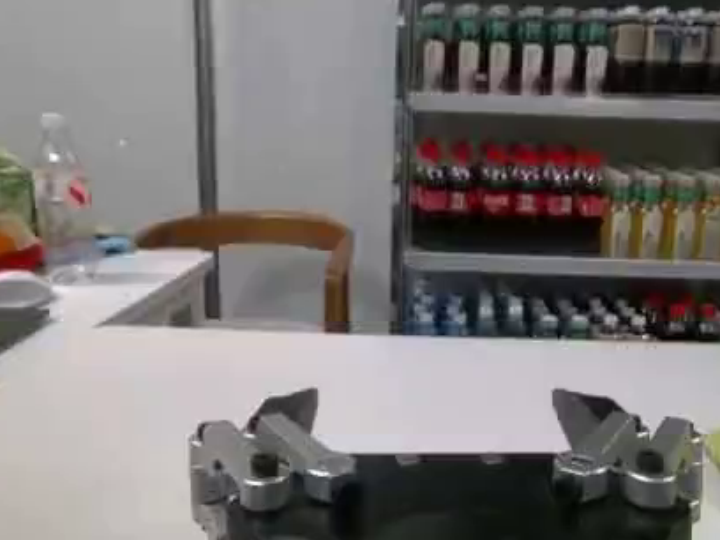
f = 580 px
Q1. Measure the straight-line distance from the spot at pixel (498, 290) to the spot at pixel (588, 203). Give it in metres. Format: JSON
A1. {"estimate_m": 0.34}

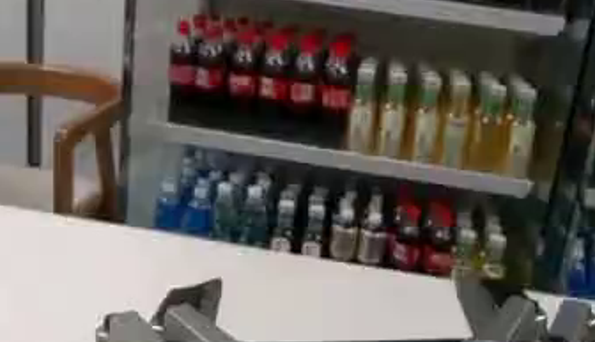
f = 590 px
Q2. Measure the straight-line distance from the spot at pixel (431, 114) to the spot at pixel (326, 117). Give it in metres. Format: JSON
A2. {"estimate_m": 0.24}

